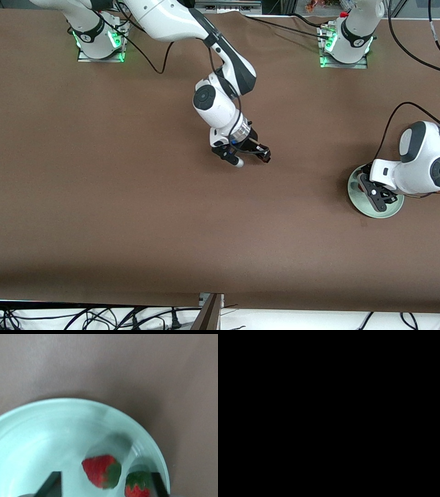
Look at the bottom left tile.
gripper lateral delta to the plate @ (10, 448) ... Left by 9 centimetres.
